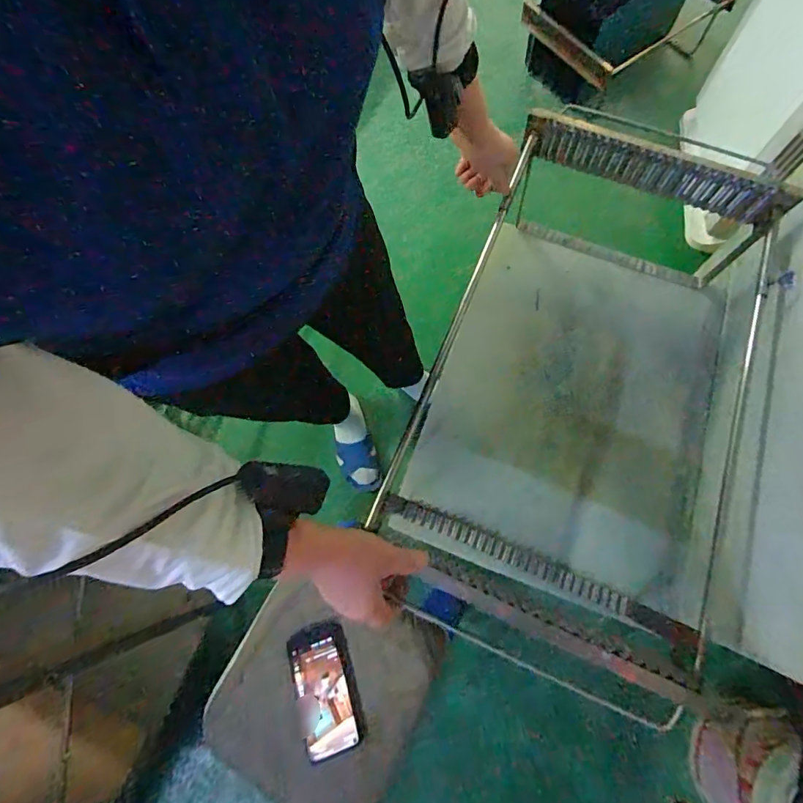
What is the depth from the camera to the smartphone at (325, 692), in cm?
68.7
